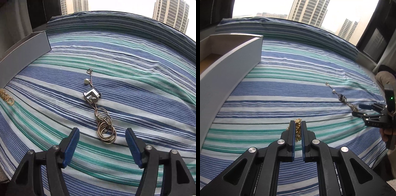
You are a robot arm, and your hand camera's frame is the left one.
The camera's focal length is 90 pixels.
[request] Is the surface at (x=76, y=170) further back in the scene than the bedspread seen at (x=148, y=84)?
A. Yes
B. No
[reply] B
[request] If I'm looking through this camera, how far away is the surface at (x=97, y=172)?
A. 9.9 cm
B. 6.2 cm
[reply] A
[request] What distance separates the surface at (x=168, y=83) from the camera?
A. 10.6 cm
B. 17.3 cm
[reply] B
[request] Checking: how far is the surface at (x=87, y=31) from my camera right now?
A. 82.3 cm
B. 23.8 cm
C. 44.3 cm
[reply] C
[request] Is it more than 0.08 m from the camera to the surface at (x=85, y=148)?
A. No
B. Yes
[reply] B
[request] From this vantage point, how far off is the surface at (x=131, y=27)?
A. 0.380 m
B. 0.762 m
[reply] A
